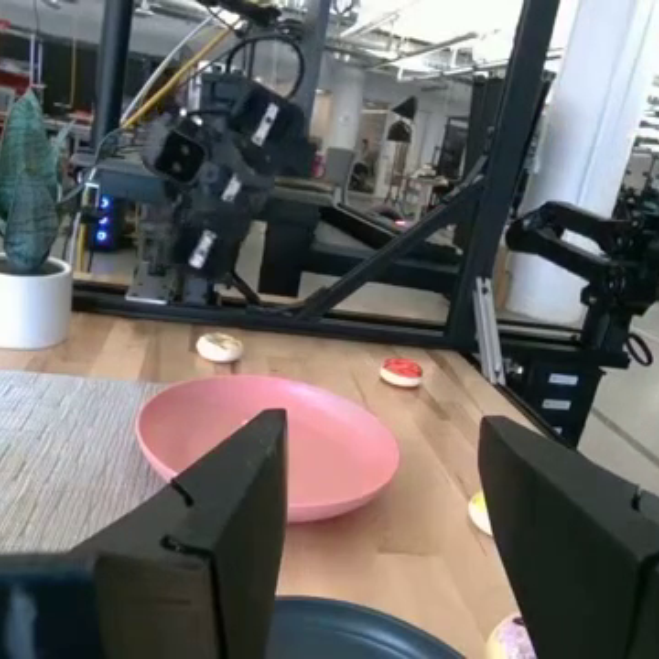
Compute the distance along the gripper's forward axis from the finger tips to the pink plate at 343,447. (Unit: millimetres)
292
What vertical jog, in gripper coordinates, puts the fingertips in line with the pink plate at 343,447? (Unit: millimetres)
down: 174
